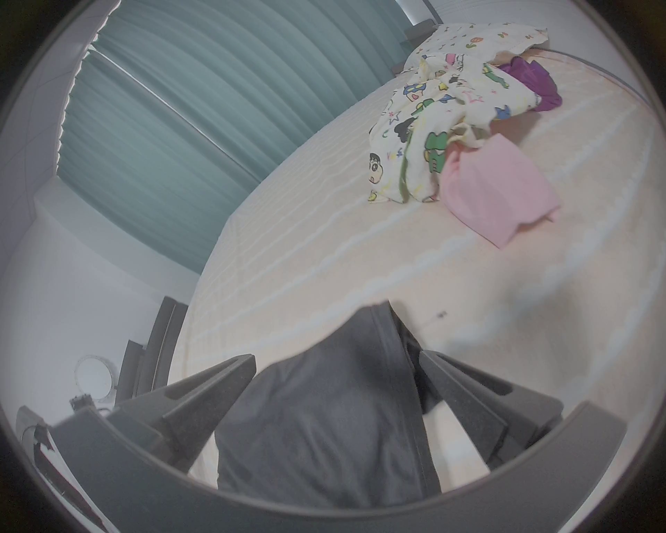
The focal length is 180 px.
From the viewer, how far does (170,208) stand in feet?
4.584

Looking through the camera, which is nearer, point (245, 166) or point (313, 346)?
point (313, 346)

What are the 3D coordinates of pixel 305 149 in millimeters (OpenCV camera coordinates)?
(-139, -595, 805)

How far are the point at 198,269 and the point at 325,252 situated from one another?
2544mm

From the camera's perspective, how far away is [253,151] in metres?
1.206

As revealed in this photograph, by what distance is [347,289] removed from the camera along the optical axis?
20.8cm

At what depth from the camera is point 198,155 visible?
3.699 feet

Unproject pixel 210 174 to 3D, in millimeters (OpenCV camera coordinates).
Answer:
(-1059, -807, 1272)

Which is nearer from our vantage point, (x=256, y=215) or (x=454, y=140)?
(x=454, y=140)

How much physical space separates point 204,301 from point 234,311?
35.2cm

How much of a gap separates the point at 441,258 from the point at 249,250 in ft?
1.635

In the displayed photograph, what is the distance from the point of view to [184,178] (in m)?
1.231

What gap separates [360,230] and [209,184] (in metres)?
1.736

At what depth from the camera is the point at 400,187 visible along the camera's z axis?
0.663ft

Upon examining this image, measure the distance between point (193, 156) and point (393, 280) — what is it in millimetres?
1806

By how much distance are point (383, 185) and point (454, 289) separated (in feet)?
0.523

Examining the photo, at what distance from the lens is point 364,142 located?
39.4cm

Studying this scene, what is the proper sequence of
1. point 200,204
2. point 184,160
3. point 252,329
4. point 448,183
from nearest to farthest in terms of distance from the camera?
point 448,183 → point 252,329 → point 184,160 → point 200,204

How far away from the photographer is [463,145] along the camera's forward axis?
13.3cm

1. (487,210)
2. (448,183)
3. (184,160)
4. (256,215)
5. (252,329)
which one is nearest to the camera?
(487,210)

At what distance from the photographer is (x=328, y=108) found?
104.0cm

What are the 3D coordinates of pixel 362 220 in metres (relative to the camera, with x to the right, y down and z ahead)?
(0.043, -0.066, 0.250)
